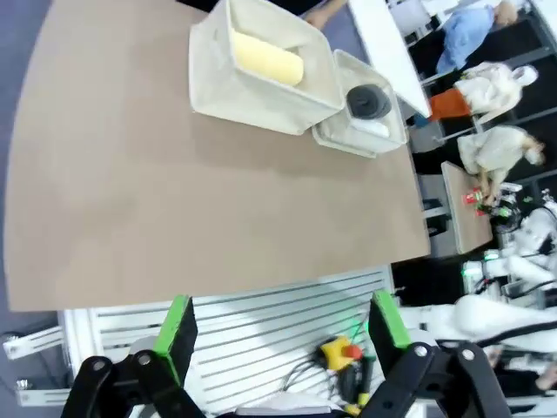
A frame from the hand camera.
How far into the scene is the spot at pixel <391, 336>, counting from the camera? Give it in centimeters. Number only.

10.1

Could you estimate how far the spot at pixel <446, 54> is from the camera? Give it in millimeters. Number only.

1764

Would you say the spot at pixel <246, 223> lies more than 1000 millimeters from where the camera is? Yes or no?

no

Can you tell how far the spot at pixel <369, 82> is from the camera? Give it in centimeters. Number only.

84.8

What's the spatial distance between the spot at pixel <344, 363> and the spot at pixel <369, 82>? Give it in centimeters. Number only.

78.3

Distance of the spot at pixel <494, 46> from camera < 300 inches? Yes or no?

yes

